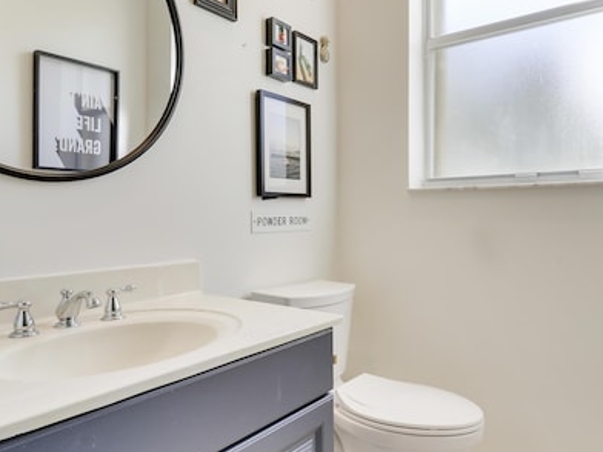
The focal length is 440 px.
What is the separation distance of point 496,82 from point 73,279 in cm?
164

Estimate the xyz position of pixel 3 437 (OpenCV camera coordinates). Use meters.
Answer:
(-0.33, 0.24, 0.50)

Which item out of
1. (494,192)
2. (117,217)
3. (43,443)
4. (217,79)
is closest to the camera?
(43,443)

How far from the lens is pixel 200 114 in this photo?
4.44ft

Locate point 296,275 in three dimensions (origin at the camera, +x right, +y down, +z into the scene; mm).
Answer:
(-23, 195, 1766)

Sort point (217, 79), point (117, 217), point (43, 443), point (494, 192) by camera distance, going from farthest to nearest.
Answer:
point (494, 192), point (217, 79), point (117, 217), point (43, 443)

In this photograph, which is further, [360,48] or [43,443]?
[360,48]

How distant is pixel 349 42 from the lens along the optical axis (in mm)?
1973

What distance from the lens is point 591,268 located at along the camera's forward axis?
149 centimetres

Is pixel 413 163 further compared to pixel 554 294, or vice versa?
pixel 413 163

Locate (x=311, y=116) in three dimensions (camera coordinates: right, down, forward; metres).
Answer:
(0.04, -0.46, 1.83)

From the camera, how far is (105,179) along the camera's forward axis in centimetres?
112

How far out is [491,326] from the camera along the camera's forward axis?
1679mm

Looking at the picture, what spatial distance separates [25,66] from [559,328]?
5.76 ft

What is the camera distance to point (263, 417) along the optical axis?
0.83 m

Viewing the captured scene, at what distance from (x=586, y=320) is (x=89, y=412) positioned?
1.54 metres

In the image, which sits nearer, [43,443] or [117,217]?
[43,443]

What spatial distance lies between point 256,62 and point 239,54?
79 mm

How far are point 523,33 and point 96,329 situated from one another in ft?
5.81

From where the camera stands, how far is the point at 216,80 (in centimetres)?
140

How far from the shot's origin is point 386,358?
1.92m

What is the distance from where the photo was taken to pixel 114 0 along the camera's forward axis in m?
1.13

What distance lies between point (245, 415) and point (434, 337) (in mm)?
1198
